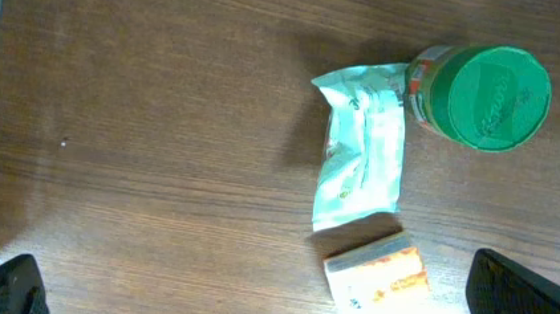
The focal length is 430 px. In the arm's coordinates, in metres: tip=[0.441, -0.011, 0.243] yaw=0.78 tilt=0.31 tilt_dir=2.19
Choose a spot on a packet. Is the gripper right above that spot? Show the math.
Packet: at (361, 89)
Going straight down, the gripper lands at: (242, 119)
Error right in the picture ≈ 0.081 m
Error up in the picture ≈ 0.028 m
Picture right, in the arm's axes = (cos(yaw), sin(yaw)) = (cos(0.78), sin(0.78)) = (0.711, 0.703)
Picture up, in the arm's axes = (-sin(yaw), cos(yaw)) = (-0.703, 0.711)
Move = error right · picture right + error up · picture up = 0.081 · (0.711, 0.703) + 0.028 · (-0.703, 0.711) = (0.038, 0.077) m
Goal = tip + move = (0.441, -0.011) + (0.038, 0.077) = (0.479, 0.066) m
Distance to move = √(0.038² + 0.077²) = 0.086 m
Lined up (within 0.02 m)? 0.086 ≥ 0.02, so no
